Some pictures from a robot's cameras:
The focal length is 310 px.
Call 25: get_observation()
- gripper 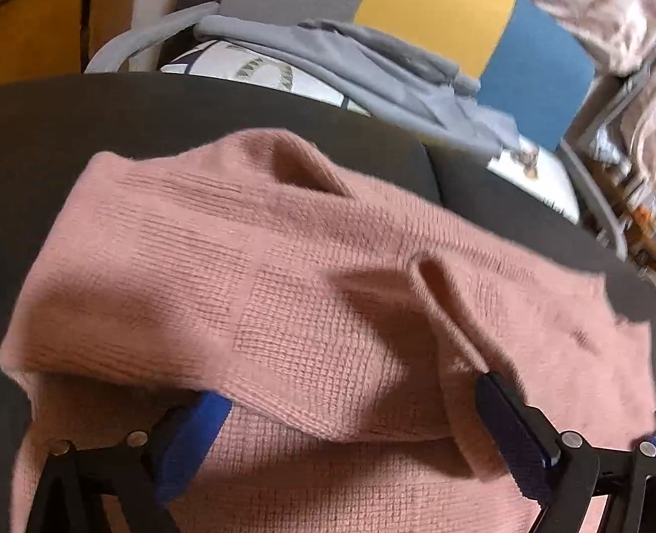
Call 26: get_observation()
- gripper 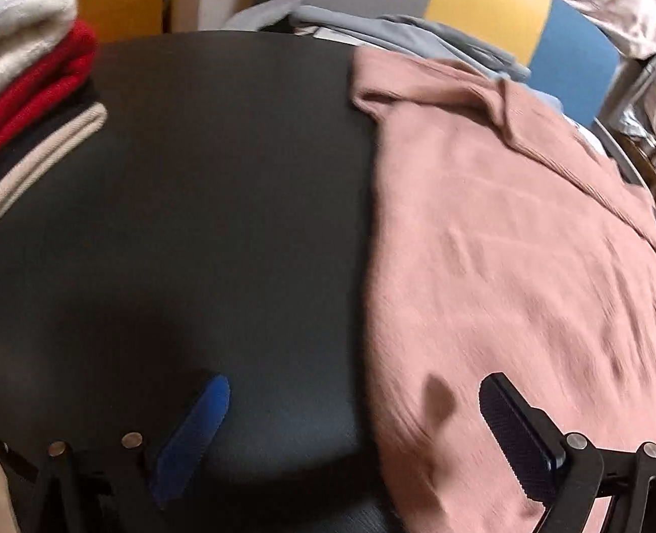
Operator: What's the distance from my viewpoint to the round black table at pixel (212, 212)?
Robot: 16.6 cm
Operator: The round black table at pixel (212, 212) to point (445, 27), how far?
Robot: 88.4 cm
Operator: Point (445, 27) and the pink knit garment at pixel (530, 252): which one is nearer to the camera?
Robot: The pink knit garment at pixel (530, 252)
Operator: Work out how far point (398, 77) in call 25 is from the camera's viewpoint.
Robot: 56.6 cm
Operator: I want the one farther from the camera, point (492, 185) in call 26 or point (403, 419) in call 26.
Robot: Point (492, 185) in call 26
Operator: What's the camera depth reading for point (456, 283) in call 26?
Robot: 14.8 cm
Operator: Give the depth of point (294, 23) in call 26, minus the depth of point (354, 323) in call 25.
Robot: 50.3 cm
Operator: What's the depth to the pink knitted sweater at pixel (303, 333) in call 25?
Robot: 13.0 cm
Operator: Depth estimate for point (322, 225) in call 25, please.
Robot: 15.4 cm
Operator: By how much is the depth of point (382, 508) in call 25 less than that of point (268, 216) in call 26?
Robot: 7.4 cm
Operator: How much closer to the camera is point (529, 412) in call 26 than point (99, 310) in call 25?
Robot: 3.7 cm
